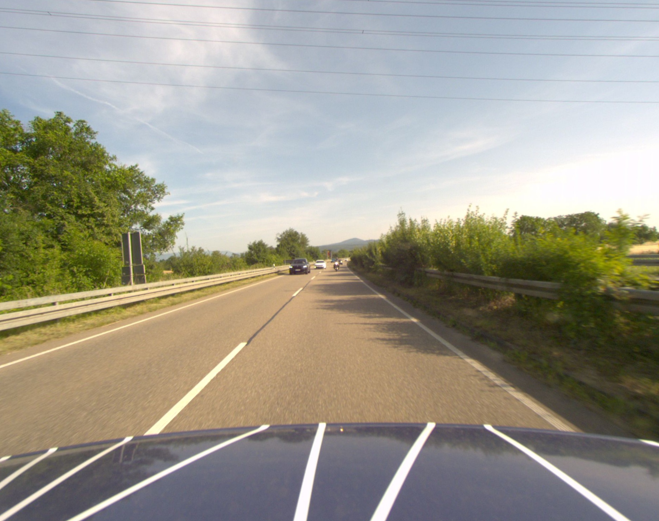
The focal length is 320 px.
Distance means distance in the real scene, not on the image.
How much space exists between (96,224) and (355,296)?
2538cm

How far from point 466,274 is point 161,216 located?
3226 centimetres

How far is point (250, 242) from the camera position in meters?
54.1

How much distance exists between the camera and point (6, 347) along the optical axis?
6.44 meters

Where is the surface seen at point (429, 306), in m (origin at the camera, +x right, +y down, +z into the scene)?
(2.93, 1.36, 9.53)

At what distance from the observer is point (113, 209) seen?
28474mm

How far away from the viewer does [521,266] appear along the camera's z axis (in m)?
6.22

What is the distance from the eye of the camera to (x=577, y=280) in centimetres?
489

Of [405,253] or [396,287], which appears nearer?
[405,253]

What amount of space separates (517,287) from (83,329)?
10362 millimetres

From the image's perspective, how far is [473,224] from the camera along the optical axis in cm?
952

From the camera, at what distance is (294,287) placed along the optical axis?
62.8 ft

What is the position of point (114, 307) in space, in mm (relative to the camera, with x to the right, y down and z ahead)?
(-6434, 1413, 9495)

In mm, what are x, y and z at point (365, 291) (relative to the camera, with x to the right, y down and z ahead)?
(1753, 1516, 15760)

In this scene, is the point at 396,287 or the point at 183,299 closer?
the point at 183,299

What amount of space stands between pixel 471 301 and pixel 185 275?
22.5 metres

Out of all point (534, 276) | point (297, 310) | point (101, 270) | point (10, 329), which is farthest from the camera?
point (101, 270)

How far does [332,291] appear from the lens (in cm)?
1655

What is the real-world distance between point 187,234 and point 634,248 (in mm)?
28827

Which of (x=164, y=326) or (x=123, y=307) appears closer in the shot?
(x=164, y=326)

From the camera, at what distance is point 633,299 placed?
418 centimetres

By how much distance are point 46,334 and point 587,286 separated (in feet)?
35.2

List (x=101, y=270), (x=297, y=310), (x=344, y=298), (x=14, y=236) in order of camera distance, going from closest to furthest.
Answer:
1. (x=297, y=310)
2. (x=344, y=298)
3. (x=101, y=270)
4. (x=14, y=236)
